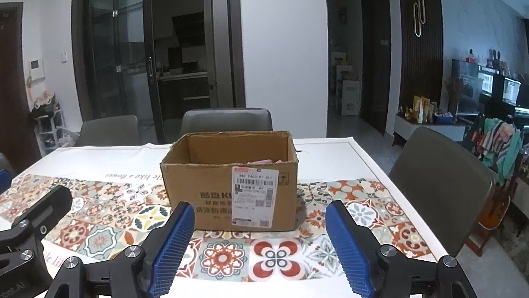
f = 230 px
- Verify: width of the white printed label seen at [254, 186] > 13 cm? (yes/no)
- no
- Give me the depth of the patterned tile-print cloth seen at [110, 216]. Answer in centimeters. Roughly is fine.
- The patterned tile-print cloth seen at [110, 216] lies at roughly 44 cm from the camera.
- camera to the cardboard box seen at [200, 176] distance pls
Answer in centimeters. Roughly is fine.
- The cardboard box seen at [200, 176] lies at roughly 37 cm from the camera.
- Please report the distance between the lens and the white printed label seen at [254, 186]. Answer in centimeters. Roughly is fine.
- The white printed label seen at [254, 186] has a depth from the camera of 37 cm.
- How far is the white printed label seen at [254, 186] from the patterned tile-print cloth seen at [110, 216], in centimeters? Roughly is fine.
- Going straight from the white printed label seen at [254, 186] to the patterned tile-print cloth seen at [110, 216] covers 36 cm.
